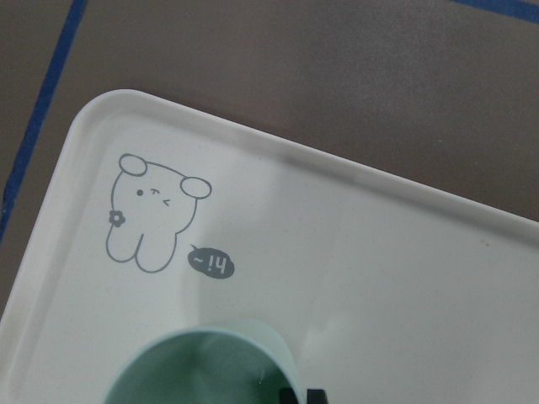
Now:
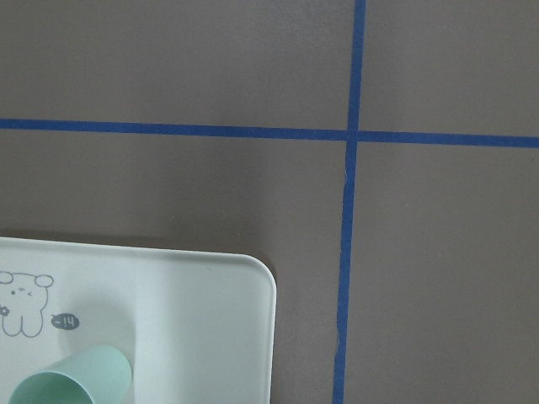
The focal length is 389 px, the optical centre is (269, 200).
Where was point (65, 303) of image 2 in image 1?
[220, 233]
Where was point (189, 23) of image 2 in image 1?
out of view
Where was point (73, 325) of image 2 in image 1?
[222, 272]
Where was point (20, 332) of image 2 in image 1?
[132, 260]
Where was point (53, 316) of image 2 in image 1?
[194, 249]
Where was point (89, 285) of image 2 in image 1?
[269, 215]
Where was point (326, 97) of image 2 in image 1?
out of view
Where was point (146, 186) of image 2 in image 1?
[408, 80]
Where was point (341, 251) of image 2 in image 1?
out of view
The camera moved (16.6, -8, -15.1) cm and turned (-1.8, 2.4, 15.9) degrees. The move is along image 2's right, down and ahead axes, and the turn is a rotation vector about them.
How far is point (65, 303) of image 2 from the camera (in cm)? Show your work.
Match in image 1: (220, 233)
Lens distortion: small
Without the rotation = (220, 233) rotated by (1.8, -2.4, -15.9) degrees = (213, 235)
Disparity in x = 213 − 65 = 148 px
Pixels from centre = 213 − 269 = -56 px
Depth = (focal length × move right − pixels from centre × move ahead) ÷ disparity = (389 × 16.6 − (-56) × (-15.1)) ÷ 148 = (6457.4 − 845.6) ÷ 148 = 5611.8 ÷ 148 = 37.9 cm
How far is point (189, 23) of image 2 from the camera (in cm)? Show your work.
Match in image 1: out of view, so can't triangulate
Estimated depth ≈ 36.7 cm
